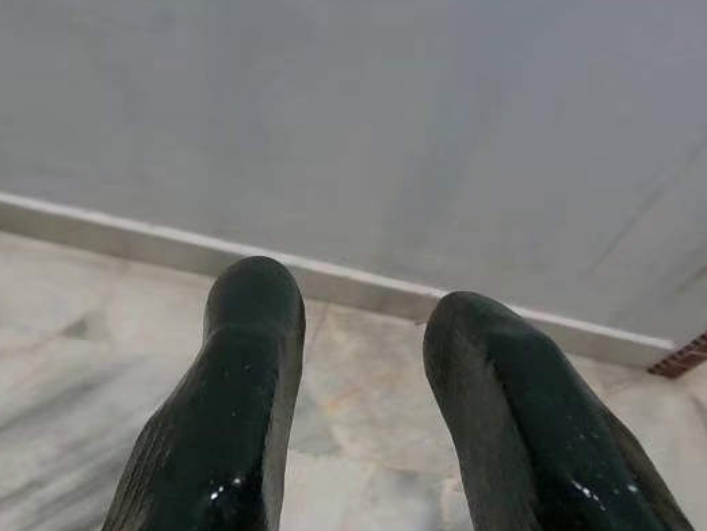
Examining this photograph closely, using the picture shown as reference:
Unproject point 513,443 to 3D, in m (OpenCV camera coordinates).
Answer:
(0.019, 0.021, 0.065)

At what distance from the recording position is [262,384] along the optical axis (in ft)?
0.210

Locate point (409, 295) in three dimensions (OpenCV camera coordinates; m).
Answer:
(0.096, 0.054, 0.961)

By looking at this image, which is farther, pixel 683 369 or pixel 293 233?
pixel 683 369

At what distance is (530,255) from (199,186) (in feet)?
1.736

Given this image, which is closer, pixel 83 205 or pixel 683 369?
pixel 83 205

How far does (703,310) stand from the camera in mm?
989

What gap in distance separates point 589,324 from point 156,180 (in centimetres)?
79.4

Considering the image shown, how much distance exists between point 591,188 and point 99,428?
0.782 m

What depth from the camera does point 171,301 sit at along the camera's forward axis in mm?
889

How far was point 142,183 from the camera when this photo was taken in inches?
32.04

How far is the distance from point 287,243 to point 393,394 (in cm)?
30.3

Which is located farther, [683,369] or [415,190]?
[683,369]

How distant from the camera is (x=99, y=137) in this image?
769 millimetres

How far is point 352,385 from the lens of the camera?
2.929 feet

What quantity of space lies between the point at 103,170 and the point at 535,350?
0.840 meters

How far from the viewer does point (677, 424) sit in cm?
104.5

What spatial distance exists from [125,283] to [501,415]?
909mm

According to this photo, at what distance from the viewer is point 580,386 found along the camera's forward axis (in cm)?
6.9

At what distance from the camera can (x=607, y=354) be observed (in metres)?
1.078

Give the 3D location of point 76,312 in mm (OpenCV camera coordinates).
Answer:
(-433, 74, 837)
